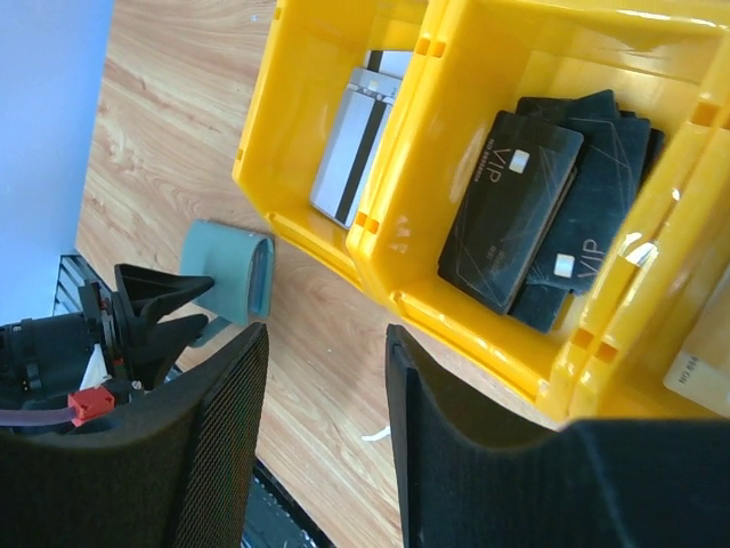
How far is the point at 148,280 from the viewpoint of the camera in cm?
39.2

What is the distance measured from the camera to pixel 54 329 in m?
0.32

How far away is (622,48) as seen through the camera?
21.4 cm

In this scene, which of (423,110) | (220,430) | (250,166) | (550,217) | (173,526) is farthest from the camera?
(250,166)

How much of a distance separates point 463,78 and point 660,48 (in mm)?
81

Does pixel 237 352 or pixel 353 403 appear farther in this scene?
pixel 353 403

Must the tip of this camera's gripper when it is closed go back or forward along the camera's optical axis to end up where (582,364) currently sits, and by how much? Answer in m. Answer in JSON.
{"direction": "forward", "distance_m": 0.043}

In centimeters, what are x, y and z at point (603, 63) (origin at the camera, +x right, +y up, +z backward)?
(11.7, 10.3, -24.3)

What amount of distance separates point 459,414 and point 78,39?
712 mm

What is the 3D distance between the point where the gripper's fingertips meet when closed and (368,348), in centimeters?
21.2

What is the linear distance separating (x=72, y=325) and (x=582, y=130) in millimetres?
337

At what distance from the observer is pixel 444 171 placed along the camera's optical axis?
0.27 meters

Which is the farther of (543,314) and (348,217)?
(348,217)

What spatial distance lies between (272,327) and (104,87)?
1.374 ft

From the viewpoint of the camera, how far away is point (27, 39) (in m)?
0.56

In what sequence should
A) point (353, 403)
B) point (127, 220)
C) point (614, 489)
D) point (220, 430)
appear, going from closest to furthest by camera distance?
point (614, 489) < point (220, 430) < point (353, 403) < point (127, 220)

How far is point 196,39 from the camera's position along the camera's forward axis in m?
0.48

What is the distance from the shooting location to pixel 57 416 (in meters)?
0.27

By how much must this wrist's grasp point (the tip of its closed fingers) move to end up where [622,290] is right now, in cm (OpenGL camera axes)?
(10.5, 1.3, -3.3)

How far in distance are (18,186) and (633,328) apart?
72.5cm

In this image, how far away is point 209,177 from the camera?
47.3cm

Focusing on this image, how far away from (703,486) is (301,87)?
1.067ft

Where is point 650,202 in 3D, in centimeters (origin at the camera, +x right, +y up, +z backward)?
(10.1, 2.5, -17.6)

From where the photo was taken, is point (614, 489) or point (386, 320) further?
point (386, 320)

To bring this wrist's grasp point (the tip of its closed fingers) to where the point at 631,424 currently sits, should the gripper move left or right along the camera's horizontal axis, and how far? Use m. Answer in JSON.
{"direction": "right", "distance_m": 0.030}

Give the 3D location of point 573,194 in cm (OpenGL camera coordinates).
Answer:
(10.5, 4.0, -25.2)

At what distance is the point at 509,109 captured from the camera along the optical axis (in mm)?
279
